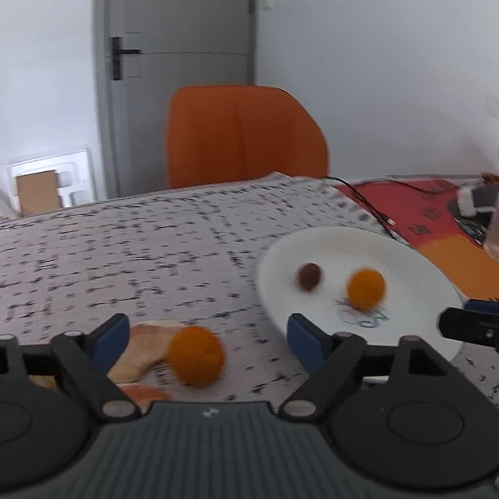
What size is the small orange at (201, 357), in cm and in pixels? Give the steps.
Physical span ≈ 3.8 cm
Edge pixels: (169, 347), (223, 365)
Span in the image = √((223 − 169)² + (365 − 347)²) = 57 px
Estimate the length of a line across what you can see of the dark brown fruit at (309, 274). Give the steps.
Physical span ≈ 2.7 cm
Edge pixels: (302, 289), (315, 263)
Span in the image = √((315 − 302)² + (289 − 263)²) = 29 px
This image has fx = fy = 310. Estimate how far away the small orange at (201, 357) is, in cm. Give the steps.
Distance from the camera = focal length × physical span / span in the image = 310 × 3.8 / 57 = 20.7 cm
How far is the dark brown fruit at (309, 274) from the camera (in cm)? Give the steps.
Distance from the camera = focal length × physical span / span in the image = 310 × 2.7 / 29 = 28.9 cm
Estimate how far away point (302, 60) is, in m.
1.150
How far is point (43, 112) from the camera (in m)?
1.292
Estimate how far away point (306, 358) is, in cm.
11.5
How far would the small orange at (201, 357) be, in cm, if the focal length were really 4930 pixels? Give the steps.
Distance from the camera = focal length × physical span / span in the image = 4930 × 3.8 / 57 = 328.7 cm
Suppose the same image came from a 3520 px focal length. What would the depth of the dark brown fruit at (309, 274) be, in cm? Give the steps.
Distance from the camera = focal length × physical span / span in the image = 3520 × 2.7 / 29 = 327.7 cm
